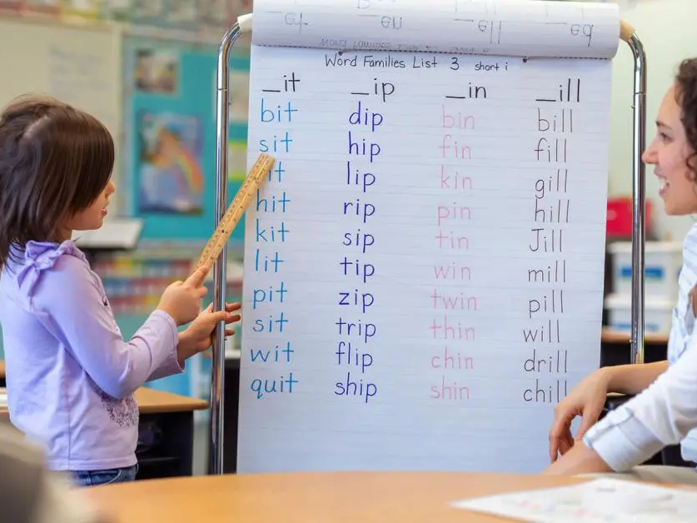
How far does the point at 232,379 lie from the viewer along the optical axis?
3.08 meters

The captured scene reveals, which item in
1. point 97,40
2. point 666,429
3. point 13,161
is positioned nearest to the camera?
point 666,429

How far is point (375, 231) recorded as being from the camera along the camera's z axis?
2202 mm

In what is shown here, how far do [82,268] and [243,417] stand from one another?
0.47 meters

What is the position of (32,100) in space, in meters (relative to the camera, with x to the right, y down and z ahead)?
(-0.61, -0.31, 2.04)

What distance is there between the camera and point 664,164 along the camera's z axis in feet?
6.50

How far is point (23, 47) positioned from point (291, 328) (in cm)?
272

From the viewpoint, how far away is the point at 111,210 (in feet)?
15.2

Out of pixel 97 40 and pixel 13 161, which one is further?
pixel 97 40

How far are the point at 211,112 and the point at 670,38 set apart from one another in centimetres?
232

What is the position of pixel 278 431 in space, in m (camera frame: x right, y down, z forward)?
(-0.14, 0.35, 2.18)

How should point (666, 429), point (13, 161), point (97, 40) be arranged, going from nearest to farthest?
point (666, 429) < point (13, 161) < point (97, 40)

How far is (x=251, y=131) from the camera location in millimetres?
2193

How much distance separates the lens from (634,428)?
167cm

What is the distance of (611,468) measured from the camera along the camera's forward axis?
5.58 ft

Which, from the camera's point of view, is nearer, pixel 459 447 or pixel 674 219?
pixel 459 447

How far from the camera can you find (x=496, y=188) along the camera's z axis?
2217 millimetres

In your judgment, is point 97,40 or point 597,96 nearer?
point 597,96

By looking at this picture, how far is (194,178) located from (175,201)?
14 cm

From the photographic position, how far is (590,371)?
7.28 feet

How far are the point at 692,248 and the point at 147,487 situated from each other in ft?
4.06

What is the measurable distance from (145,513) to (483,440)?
108 centimetres

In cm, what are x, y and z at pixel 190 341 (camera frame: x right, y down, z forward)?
(-33, 17, 218)
